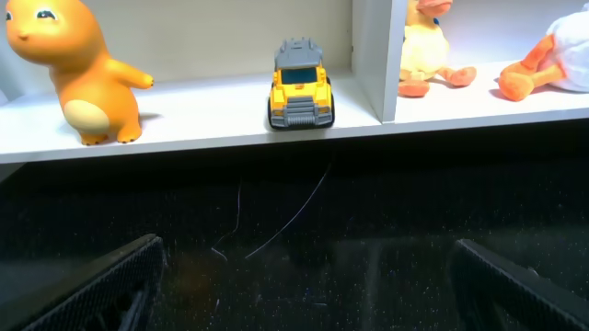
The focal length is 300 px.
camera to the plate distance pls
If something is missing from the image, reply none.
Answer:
none
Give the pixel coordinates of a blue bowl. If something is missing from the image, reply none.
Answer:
none
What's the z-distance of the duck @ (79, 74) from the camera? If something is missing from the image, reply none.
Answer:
Maybe 0.275 meters.
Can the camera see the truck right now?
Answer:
Yes
